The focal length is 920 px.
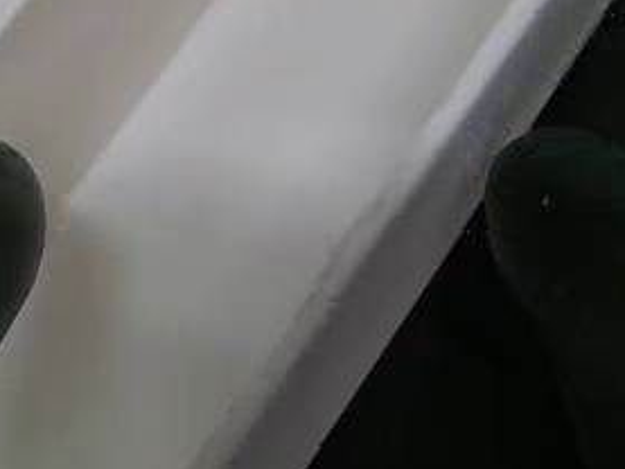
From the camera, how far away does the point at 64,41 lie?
0.399ft

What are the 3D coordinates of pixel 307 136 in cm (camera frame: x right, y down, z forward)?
(-0.1, -1.3, 12.4)

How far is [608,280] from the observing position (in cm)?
8.1

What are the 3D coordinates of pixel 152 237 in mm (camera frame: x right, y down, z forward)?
(-22, 0, 123)

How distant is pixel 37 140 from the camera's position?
123 mm

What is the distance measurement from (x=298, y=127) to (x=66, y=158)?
0.03 meters

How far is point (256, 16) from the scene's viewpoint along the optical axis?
0.442ft

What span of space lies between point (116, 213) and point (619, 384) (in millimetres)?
70

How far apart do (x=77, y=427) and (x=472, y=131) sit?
0.06 m

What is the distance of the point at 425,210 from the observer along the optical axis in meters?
0.10

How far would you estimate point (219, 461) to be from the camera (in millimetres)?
81

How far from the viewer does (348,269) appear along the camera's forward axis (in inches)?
3.51

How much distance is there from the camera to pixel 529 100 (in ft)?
0.33

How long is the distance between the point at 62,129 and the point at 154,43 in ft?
0.06

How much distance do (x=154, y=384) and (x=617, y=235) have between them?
5.8 cm

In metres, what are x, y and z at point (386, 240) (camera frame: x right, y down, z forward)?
(0.007, 0.000, 0.091)

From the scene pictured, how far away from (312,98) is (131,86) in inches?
1.06

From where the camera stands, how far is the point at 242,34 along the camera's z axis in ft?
0.44
